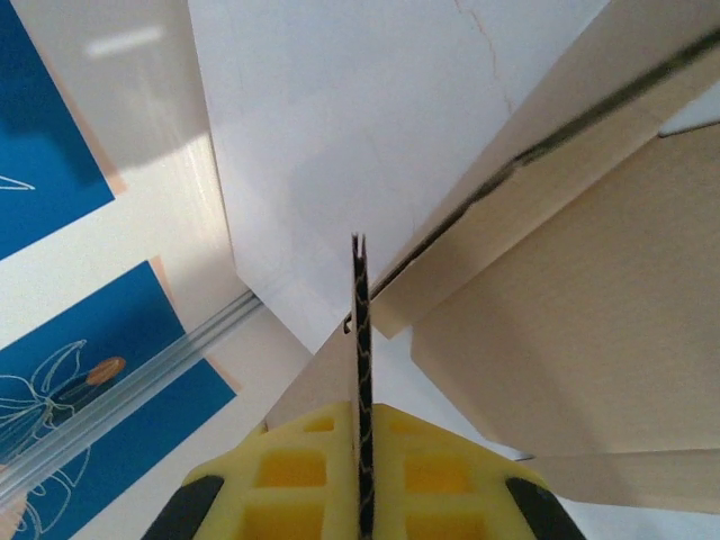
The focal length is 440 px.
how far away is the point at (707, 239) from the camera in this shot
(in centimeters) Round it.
19 centimeters.
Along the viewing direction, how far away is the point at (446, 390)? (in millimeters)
456 millimeters.
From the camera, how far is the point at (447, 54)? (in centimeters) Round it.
23 centimeters.
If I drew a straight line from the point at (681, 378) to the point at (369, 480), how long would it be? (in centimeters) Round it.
25 centimeters.
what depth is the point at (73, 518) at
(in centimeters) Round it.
67 centimeters.
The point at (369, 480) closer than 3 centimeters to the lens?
No.
